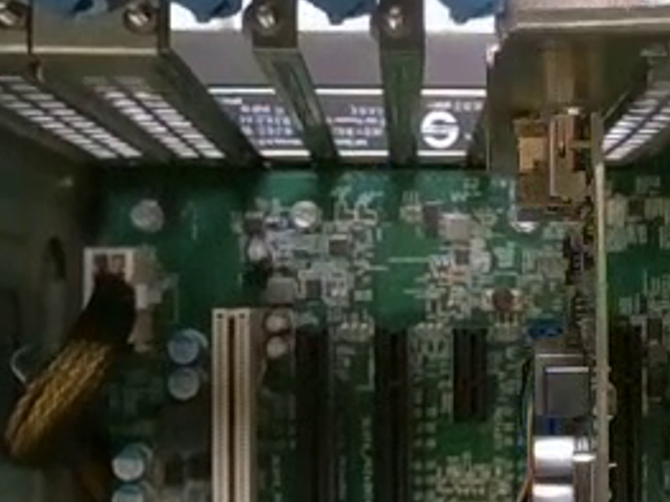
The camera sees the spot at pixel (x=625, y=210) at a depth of 26.8 cm.
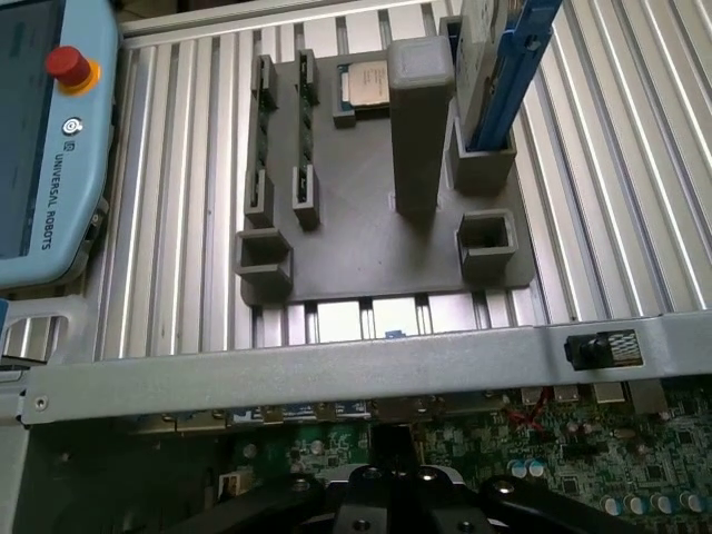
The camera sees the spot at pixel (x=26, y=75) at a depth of 37.3 cm.
